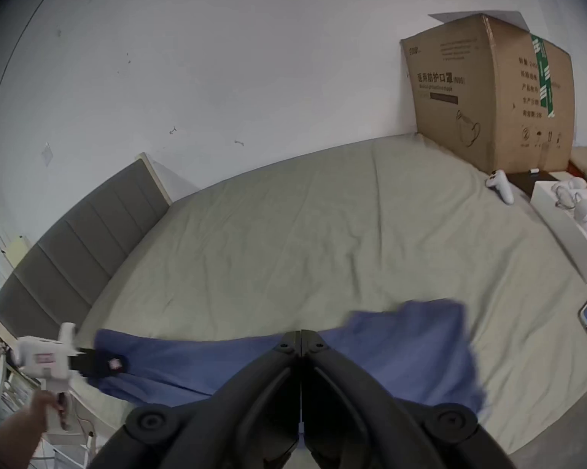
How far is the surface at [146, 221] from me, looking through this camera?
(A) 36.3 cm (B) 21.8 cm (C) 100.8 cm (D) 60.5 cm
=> C
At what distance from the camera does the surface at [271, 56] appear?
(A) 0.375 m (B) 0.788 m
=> B
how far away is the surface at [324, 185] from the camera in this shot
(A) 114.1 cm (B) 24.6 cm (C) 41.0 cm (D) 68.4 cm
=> D
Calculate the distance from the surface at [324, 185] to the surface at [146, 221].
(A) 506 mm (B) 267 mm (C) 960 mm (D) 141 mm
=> C
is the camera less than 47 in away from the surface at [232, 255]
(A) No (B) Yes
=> B
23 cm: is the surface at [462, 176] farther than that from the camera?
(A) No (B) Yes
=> B
